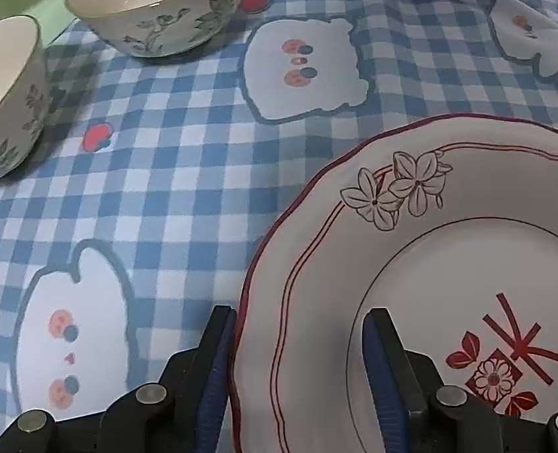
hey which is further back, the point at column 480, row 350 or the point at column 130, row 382 point at column 130, row 382
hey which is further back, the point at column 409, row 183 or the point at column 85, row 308 point at column 85, row 308
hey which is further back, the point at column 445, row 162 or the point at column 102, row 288 point at column 102, row 288
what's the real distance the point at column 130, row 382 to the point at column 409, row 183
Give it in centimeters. 14.8
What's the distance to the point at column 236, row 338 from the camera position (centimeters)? 10.8
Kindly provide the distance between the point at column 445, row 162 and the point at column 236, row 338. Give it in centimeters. 9.2
